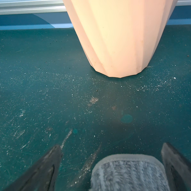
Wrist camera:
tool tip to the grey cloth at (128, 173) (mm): 41
